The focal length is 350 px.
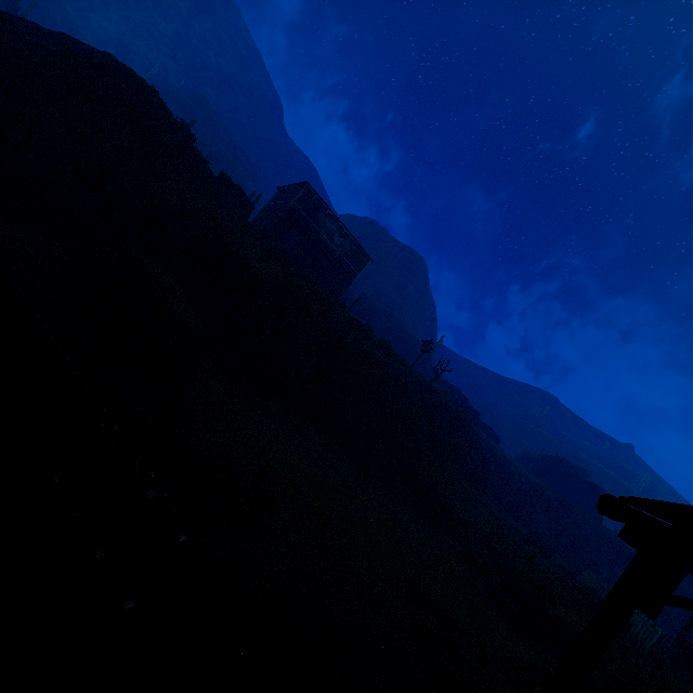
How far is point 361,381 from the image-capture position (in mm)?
18672

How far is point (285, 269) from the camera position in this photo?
1952 cm

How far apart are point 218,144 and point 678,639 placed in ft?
237

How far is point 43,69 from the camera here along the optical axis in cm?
1380

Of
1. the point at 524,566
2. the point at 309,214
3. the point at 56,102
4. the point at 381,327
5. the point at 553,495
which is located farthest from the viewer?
the point at 381,327

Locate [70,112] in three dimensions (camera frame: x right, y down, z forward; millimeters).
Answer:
(-10780, -9171, 13555)

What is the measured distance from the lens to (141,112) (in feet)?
52.5

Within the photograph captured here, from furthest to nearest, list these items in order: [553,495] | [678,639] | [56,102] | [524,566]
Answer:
[553,495]
[678,639]
[56,102]
[524,566]

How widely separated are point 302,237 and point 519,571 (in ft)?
95.6

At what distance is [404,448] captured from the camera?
63.2ft

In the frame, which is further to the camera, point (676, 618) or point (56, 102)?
point (676, 618)

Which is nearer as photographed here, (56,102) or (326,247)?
(56,102)

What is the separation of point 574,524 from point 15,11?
2999 inches

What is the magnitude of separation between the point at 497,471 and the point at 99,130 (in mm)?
38596

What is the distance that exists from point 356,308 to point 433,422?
3257cm

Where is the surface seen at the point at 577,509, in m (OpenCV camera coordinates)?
(22.29, 15.71, 33.41)

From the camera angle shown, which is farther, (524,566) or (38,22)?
(38,22)

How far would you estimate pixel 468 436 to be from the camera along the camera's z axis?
2672cm

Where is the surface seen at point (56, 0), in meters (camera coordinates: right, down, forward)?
(-47.44, -56.66, 56.75)

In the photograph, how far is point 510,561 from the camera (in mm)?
12820

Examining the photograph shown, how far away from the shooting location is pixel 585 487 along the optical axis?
136ft

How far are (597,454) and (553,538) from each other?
64205 millimetres

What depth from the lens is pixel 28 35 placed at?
1509 cm
